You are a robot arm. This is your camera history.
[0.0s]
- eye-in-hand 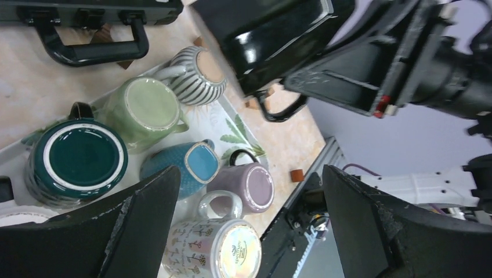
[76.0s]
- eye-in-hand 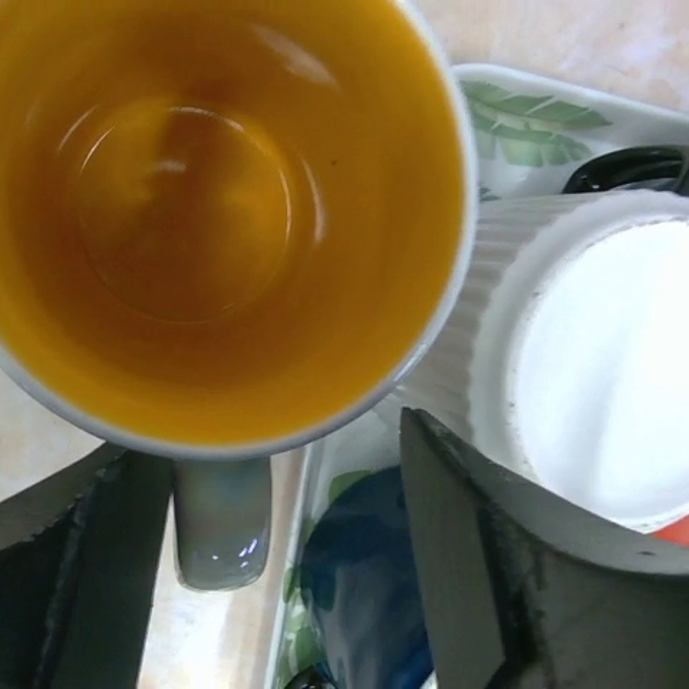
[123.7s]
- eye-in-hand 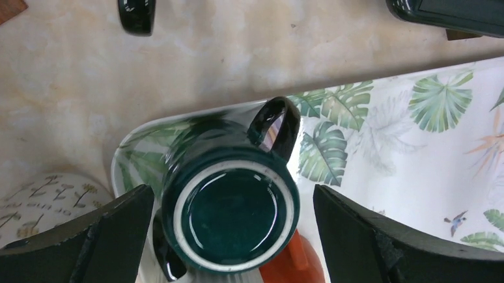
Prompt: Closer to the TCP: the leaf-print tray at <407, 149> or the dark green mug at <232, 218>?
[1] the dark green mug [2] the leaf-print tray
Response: 1

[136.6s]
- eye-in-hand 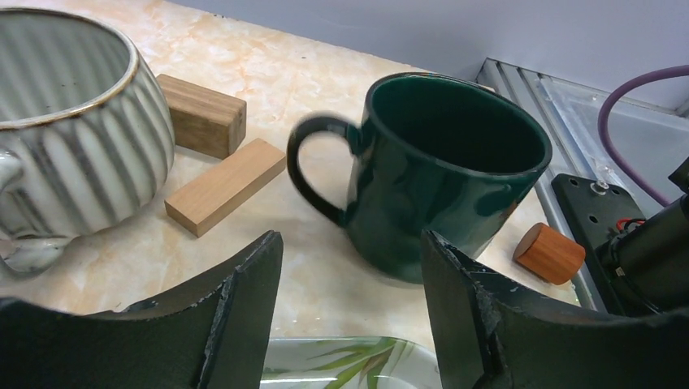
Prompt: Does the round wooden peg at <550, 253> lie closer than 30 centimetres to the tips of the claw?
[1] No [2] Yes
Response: 2

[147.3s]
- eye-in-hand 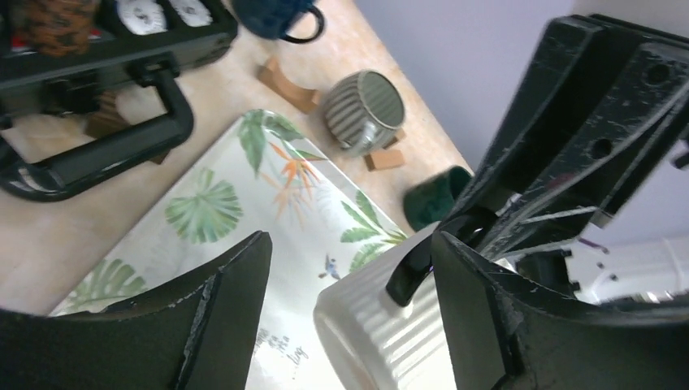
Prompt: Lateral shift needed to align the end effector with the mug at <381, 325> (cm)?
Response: 1.5 centimetres to the right.

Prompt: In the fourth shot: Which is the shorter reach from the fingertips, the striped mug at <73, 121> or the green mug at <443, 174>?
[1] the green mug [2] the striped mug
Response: 1

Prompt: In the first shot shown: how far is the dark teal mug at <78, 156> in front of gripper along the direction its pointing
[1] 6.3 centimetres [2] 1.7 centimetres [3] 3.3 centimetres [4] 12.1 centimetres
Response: 1

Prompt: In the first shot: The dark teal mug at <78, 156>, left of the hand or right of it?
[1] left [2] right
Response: 1

